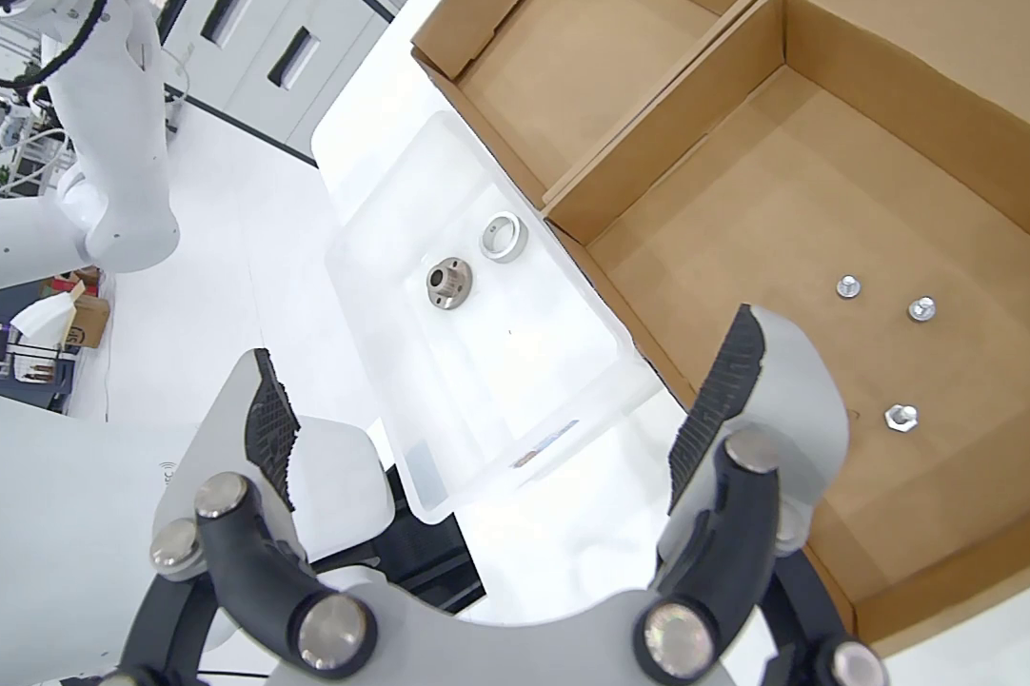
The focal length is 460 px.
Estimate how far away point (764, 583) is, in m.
0.06
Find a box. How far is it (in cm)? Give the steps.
Location: (91, 314)
Endpoints: (83, 345), (95, 297)
Size in pixels = √((95 − 83)² + (345 − 297)²) = 49 px
Actual size ≈ 40.7 cm
Depth = focal length × actual size / size in pixels = 460 × 40.7 / 49 = 382.1 cm
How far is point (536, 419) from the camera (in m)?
0.39
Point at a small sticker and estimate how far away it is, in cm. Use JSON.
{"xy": [569, 425], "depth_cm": 31.9}
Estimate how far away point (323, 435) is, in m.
0.52
